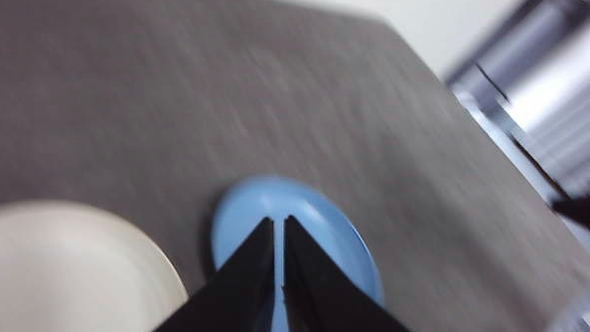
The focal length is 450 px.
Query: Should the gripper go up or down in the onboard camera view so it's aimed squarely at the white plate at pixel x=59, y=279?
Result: Down
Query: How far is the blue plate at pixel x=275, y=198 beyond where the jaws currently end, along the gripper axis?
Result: 34.8 centimeters
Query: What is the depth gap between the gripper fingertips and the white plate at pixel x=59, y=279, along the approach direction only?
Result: 18.5 centimeters
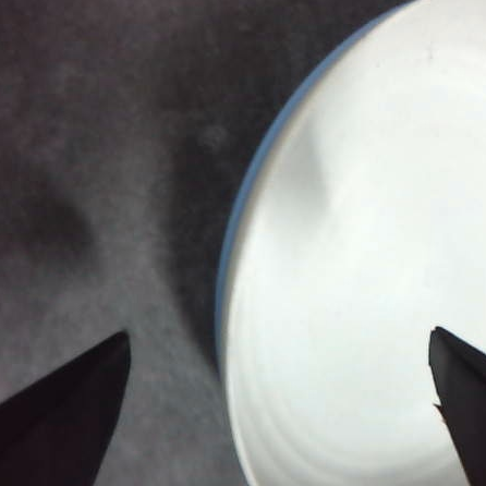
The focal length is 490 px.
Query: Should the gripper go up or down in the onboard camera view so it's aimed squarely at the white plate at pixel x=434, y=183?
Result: Up
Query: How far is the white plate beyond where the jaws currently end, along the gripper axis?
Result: 7.8 centimeters
